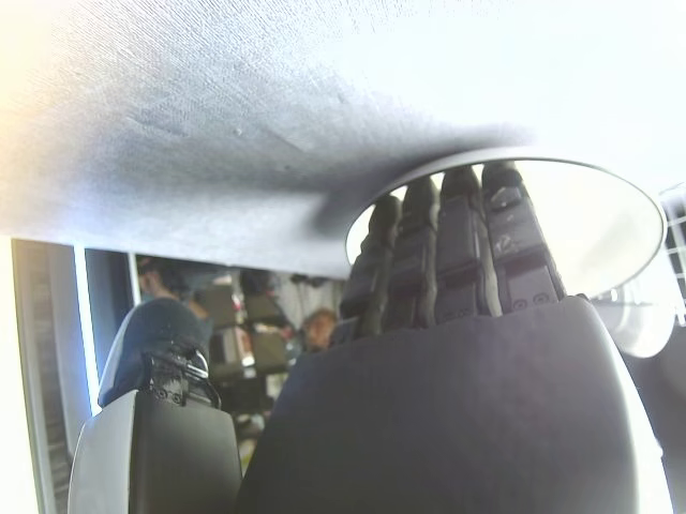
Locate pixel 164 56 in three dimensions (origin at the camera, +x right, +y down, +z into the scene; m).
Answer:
(-0.049, -0.050, 0.080)

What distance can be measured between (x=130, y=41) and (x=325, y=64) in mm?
48

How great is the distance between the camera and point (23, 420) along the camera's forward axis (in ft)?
1.247

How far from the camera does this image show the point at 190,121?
0.355 feet

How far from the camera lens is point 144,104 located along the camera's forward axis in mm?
95

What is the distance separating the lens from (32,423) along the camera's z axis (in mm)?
386

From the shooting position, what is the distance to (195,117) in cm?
10.7

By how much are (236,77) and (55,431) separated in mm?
540

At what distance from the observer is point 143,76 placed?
0.085 metres

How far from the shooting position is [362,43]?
0.292 feet

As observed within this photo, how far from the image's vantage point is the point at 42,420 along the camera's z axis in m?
0.394

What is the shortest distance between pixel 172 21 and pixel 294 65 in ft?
0.103

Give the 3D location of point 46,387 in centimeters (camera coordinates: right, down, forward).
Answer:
(-40.7, 16.2, 40.9)

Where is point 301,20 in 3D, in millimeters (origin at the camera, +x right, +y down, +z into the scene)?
(-15, -57, 78)

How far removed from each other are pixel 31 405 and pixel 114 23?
1.743 feet

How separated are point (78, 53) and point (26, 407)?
0.519 meters

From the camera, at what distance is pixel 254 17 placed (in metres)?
0.074
